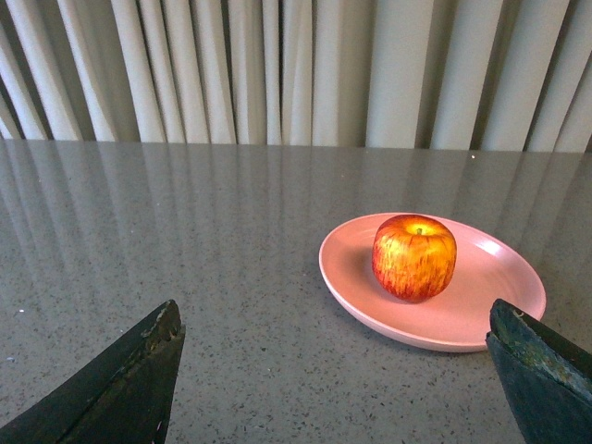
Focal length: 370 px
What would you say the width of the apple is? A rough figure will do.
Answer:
0.07 metres
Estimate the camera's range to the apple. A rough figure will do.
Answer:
0.29 metres
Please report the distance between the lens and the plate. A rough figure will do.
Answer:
0.35 metres
